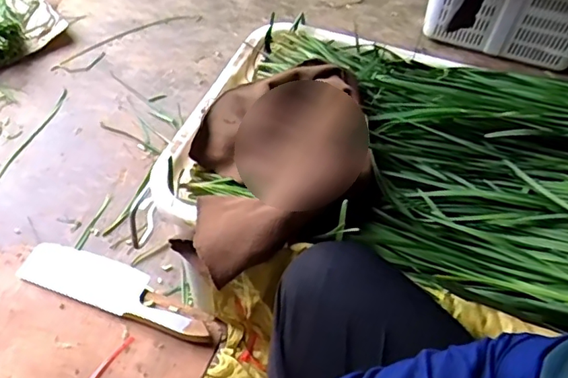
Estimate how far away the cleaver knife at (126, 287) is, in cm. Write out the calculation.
Opposite edges: (19, 267), (212, 340)
Actual size across the line of sight ≈ 27.7 cm
Size in pixels = sqrt((212 - 19)^2 + (340 - 267)^2) = 206 px
Focal length ≈ 530 px
Depth = focal length * actual size / size in pixels = 530 * 27.7 / 206 = 71.3 cm
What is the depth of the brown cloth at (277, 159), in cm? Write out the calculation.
Opposite edges: (172, 242), (367, 129)
Actual size across the line of sight ≈ 31.5 cm
Size in pixels = sqrt((367 - 172)^2 + (242 - 129)^2) = 225 px
Depth = focal length * actual size / size in pixels = 530 * 31.5 / 225 = 74.2 cm
